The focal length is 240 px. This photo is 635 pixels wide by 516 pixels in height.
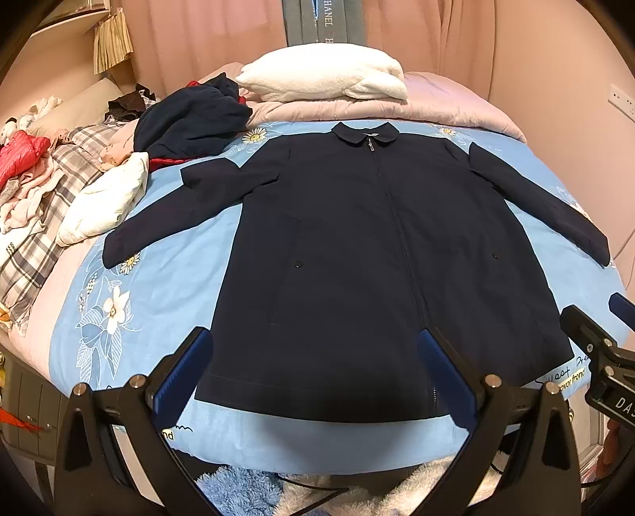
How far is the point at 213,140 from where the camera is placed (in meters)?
0.557

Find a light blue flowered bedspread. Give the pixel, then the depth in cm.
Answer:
(159, 286), 32.7 cm

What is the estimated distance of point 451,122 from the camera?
627mm

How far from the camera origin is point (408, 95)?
23.49 inches

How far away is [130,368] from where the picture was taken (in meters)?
0.242

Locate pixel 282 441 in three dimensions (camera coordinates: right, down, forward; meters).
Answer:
(-0.037, 0.181, 0.193)

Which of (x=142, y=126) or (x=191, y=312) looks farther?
(x=142, y=126)

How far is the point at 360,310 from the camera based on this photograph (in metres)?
0.278

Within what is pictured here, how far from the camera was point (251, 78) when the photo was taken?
1.921 feet

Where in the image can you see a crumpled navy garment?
(191, 119)

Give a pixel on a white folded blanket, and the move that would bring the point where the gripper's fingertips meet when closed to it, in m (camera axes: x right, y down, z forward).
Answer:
(326,76), offset (0.019, -0.569, 0.434)

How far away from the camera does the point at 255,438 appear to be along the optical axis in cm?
19.5

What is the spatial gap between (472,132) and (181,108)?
0.879m

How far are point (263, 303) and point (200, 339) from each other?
0.670 feet

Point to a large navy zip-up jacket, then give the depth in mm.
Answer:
(357,254), 330 mm

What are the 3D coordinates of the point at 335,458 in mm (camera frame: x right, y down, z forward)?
(15, 192, 179)

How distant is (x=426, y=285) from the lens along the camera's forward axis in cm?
28.9

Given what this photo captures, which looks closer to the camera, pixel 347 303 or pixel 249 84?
pixel 347 303

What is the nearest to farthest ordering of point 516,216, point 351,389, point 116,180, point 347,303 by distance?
point 351,389 → point 347,303 → point 516,216 → point 116,180

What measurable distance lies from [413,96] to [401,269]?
0.692 metres

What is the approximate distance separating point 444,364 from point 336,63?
2.554 feet
